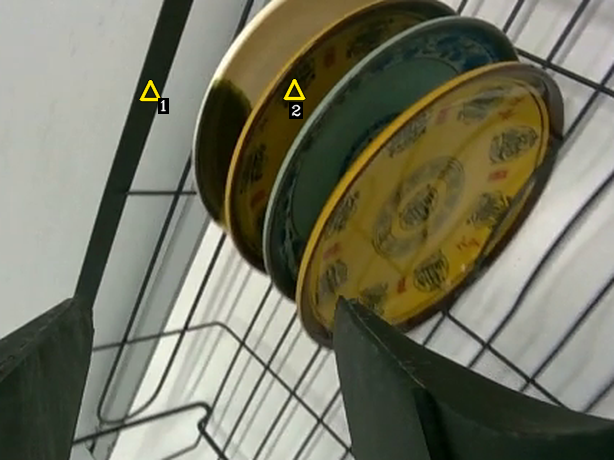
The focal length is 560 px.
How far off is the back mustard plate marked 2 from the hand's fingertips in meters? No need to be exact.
0.11 m
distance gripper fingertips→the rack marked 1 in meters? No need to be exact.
0.15 m
